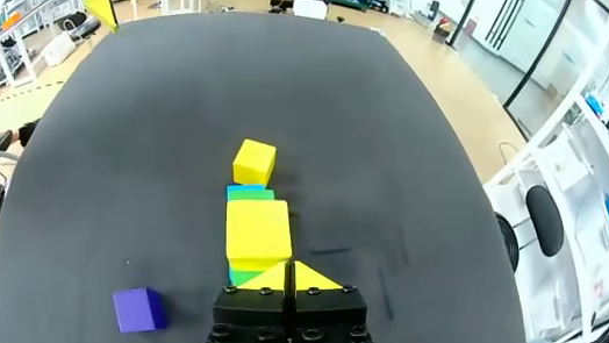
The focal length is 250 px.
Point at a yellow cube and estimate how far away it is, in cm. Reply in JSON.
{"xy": [253, 161], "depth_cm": 20.7}
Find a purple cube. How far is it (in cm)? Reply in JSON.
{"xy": [137, 306], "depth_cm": 12.1}
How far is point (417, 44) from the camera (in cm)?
260.4
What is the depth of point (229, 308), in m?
0.063
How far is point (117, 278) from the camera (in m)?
0.150
